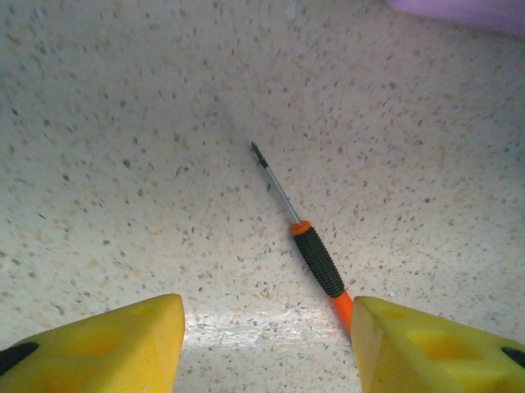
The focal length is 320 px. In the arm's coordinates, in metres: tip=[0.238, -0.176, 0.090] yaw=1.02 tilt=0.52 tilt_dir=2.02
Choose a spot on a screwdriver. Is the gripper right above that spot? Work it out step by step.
Screwdriver: pixel (310, 246)
Spot straight below the gripper: (224, 254)
Gap right in the picture ≈ 0.045 m
Gap up in the picture ≈ 0.004 m
Picture right, in the arm's axes = (cos(yaw), sin(yaw)) = (cos(1.02), sin(1.02)) = (0.523, 0.852)
Picture up, in the arm's axes = (-sin(yaw), cos(yaw)) = (-0.852, 0.523)
Move = gap right × picture right + gap up × picture up = 0.045 × (0.523, 0.852) + 0.004 × (-0.852, 0.523) = (0.020, 0.040) m
Target = tip + move = (0.238, -0.176) + (0.020, 0.040) = (0.258, -0.136) m
Distance to move = √(0.020² + 0.040²) = 0.045 m
Lined up (within 0.02 m)? 0.045 ≥ 0.02, so no
